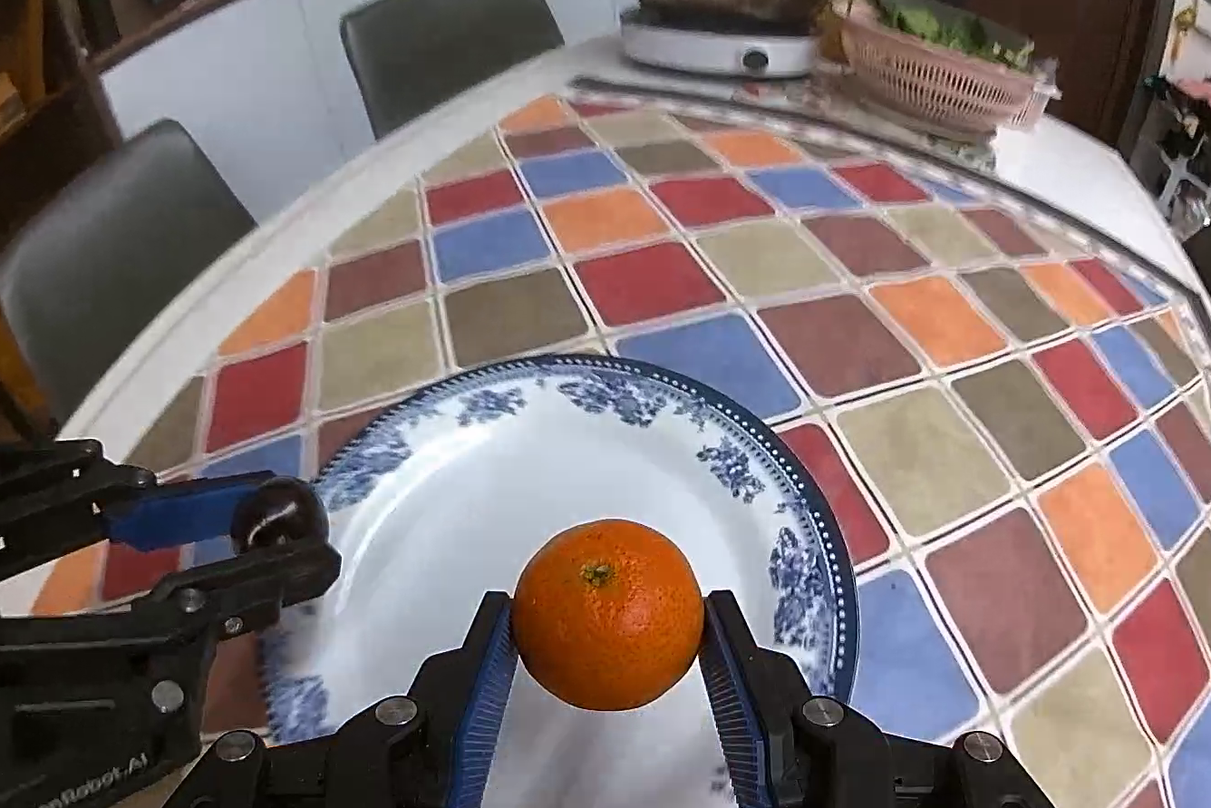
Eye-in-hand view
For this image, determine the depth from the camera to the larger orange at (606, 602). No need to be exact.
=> 4 inches from the camera.
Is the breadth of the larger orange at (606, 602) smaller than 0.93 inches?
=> nope
